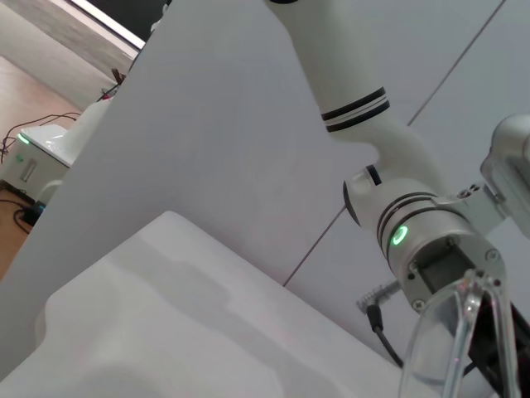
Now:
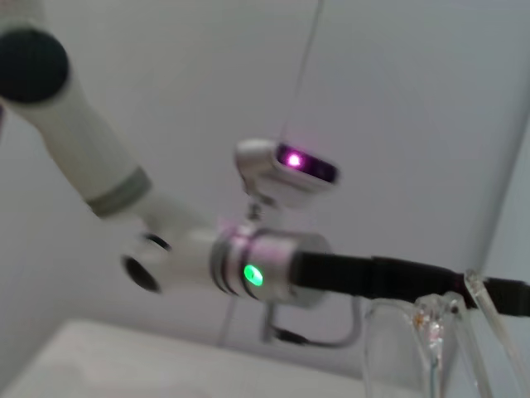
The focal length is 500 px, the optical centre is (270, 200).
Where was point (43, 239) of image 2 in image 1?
[168, 118]
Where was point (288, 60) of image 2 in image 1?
[458, 31]
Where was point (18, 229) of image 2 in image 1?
[151, 101]
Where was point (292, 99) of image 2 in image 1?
[446, 72]
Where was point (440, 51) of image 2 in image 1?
out of view
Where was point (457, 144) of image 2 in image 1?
out of view
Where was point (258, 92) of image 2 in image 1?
[415, 52]
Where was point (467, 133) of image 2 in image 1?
out of view
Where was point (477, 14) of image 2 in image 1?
out of view
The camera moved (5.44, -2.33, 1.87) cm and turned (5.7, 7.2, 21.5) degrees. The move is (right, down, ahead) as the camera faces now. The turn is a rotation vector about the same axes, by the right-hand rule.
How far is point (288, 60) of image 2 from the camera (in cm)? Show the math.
In image 1: (458, 31)
Lens distortion: small
Corrected for the turn = (458, 31) rotated by (-5.7, -7.2, -21.5) degrees = (325, 46)
Shift in x = 325 - 288 = 37 px
Pixels from centre = 325 - 270 = 55 px
Depth = (focal length · move right - pixels from centre · move ahead) / shift = (500 · 5.44 - 55 · 1.87) / 37 = (2720 - 102.85) / 37 = 2617.15 / 37 = 70.7 cm
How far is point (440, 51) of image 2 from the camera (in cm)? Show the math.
In image 1: out of view, so can't triangulate
Depth ≈ 74.7 cm
